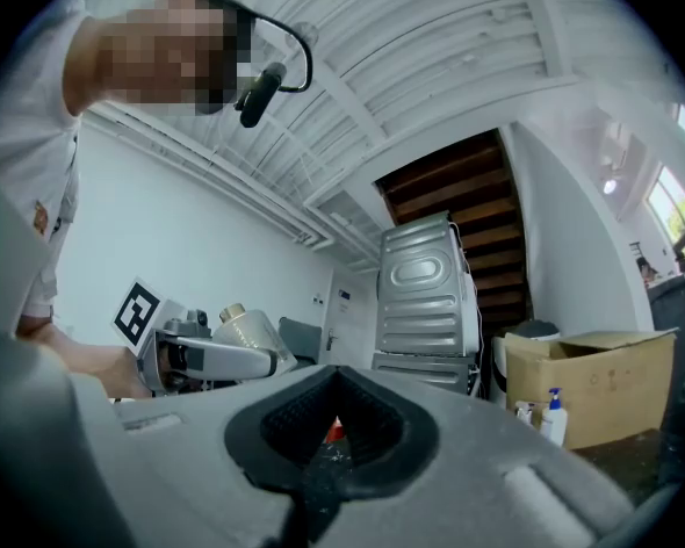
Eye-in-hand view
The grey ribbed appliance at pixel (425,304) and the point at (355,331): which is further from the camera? The point at (355,331), it's more distant.
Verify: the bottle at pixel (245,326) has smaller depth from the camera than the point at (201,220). yes
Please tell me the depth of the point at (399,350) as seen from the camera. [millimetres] Close to 865 millimetres.
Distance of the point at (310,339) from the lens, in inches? It's 84.0 inches away.
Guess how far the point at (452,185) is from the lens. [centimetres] Around 147.7 centimetres.
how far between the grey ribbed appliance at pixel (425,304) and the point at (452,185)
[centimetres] About 136.9 centimetres.
